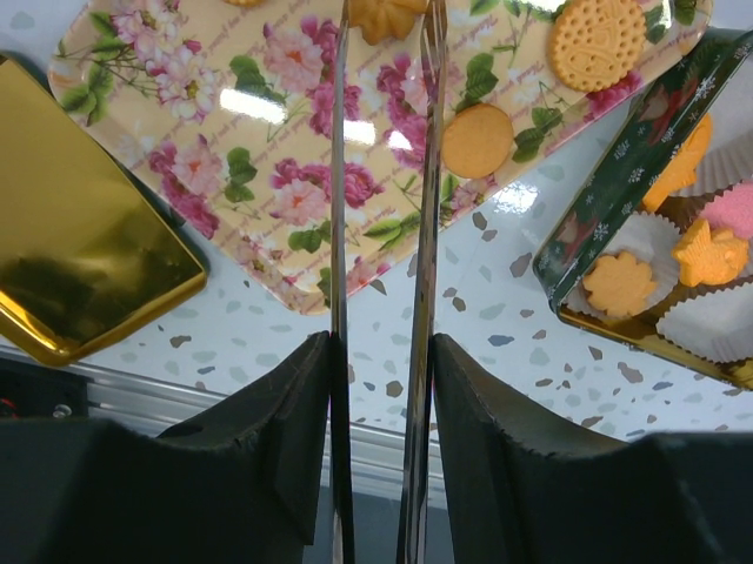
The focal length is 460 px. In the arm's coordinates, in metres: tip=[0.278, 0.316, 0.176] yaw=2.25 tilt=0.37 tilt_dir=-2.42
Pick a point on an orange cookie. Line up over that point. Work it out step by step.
Orange cookie: pixel (620, 284)
Going straight down, the gripper lands at: (388, 193)
Gap right in the image ≈ 0.152 m
Gap up in the image ≈ -0.056 m
Image right, in the arm's axes = (cos(yaw), sin(yaw)) = (cos(2.25), sin(2.25)) = (-0.628, 0.778)
Image up, in the arm's axes = (-sin(yaw), cos(yaw)) = (-0.778, -0.628)
Move = gap right × image right + gap up × image up = 0.152 × (-0.628, 0.778) + (-0.056) × (-0.778, -0.628) = (-0.052, 0.153) m
Goal = tip + move = (0.278, 0.316) + (-0.052, 0.153) = (0.226, 0.469) m
Length of the move = √((-0.052)² + 0.153²) = 0.162 m
Lined up already (within 0.02 m)? 0.162 ≥ 0.02, so no
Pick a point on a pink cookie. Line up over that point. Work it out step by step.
Pink cookie: pixel (731, 210)
Going straight down, the gripper lands at: (388, 193)
Gap right in the image ≈ 0.210 m
Gap up in the image ≈ -0.005 m
Image right, in the arm's axes = (cos(yaw), sin(yaw)) = (cos(2.25), sin(2.25)) = (-0.628, 0.778)
Image up, in the arm's axes = (-sin(yaw), cos(yaw)) = (-0.778, -0.628)
Move = gap right × image right + gap up × image up = 0.210 × (-0.628, 0.778) + (-0.005) × (-0.778, -0.628) = (-0.128, 0.167) m
Goal = tip + move = (0.278, 0.316) + (-0.128, 0.167) = (0.150, 0.483) m
Length of the move = √((-0.128)² + 0.167²) = 0.210 m
Lined up already (within 0.02 m)? 0.210 ≥ 0.02, so no
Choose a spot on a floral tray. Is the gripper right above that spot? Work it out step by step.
Floral tray: pixel (205, 94)
Going straight down, the gripper lands at: (388, 193)
Gap right in the image ≈ -0.104 m
Gap up in the image ≈ 0.059 m
Image right, in the arm's axes = (cos(yaw), sin(yaw)) = (cos(2.25), sin(2.25)) = (-0.628, 0.778)
Image up, in the arm's axes = (-sin(yaw), cos(yaw)) = (-0.778, -0.628)
Move = gap right × image right + gap up × image up = -0.104 × (-0.628, 0.778) + 0.059 × (-0.778, -0.628) = (0.019, -0.118) m
Goal = tip + move = (0.278, 0.316) + (0.019, -0.118) = (0.297, 0.198) m
Length of the move = √(0.019² + (-0.118)²) = 0.120 m
Lined up (within 0.02 m)? 0.120 ≥ 0.02, so no
